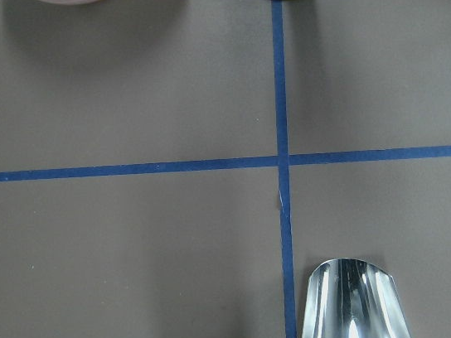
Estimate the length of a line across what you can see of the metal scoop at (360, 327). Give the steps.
True size ≈ 8.6 cm
Edge pixels: (303, 327), (405, 327)
Apparent size = 405 - 303 = 102 px
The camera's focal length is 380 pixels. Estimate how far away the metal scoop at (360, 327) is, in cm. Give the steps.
Depth = focal length × true size / apparent size = 380 × 8.6 / 102 = 32.0 cm
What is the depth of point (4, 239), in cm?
40.1
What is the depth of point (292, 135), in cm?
36.6
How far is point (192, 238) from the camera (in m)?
0.374
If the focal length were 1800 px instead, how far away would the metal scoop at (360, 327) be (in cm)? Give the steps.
Depth = focal length × true size / apparent size = 1800 × 8.6 / 102 = 151.8 cm
